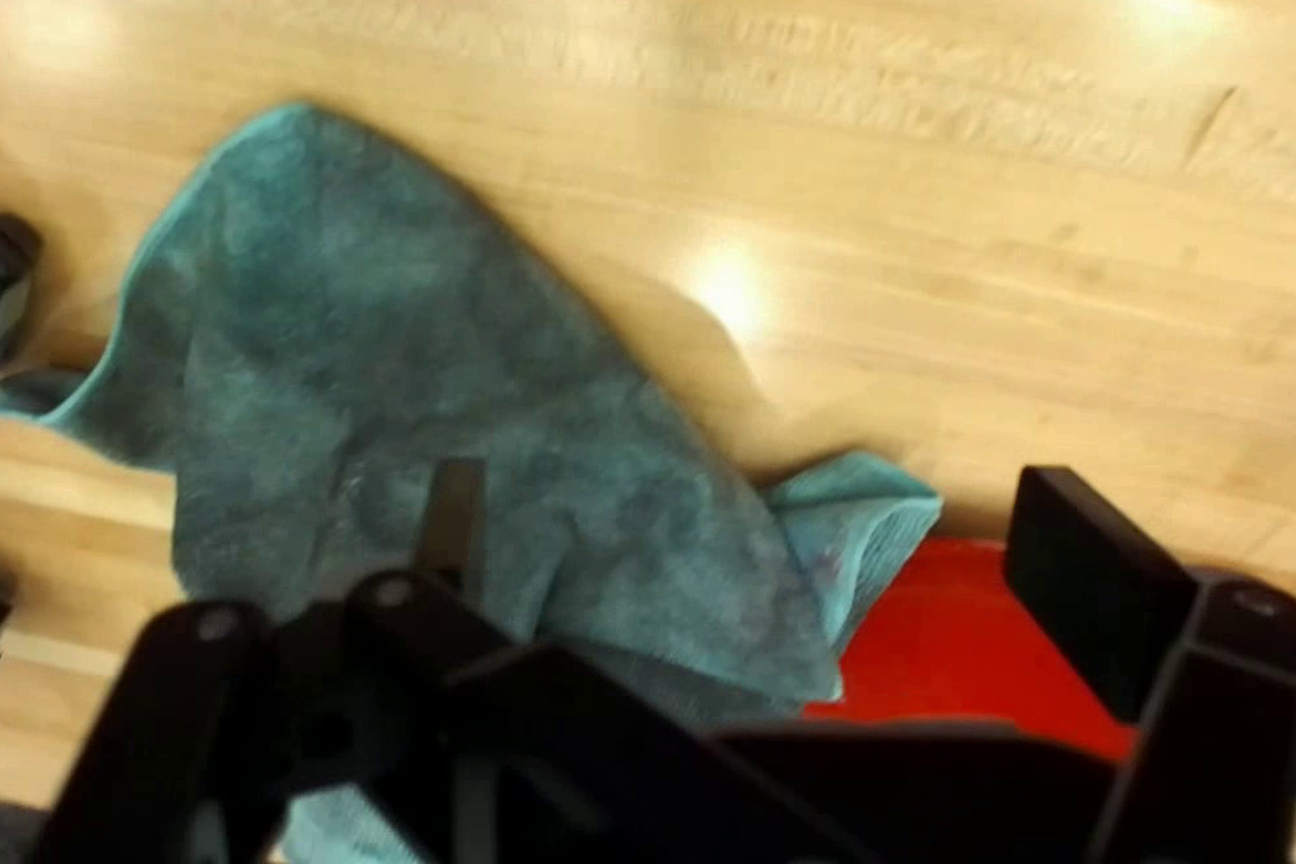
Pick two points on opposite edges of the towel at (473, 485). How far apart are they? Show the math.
Actual size ≈ 27.6 cm
Opposite edges: (132, 265), (807, 701)
Size in pixels = √((807 − 132)² + (701 − 265)²) = 804 px
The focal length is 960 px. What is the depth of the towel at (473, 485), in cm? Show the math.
Depth = focal length × actual size / size in pixels = 960 × 27.6 / 804 = 33.0 cm
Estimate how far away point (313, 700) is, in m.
0.109
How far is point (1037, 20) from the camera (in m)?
0.256
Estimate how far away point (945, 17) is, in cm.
25.9
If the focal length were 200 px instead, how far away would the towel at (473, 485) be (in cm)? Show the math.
Depth = focal length × actual size / size in pixels = 200 × 27.6 / 804 = 6.9 cm
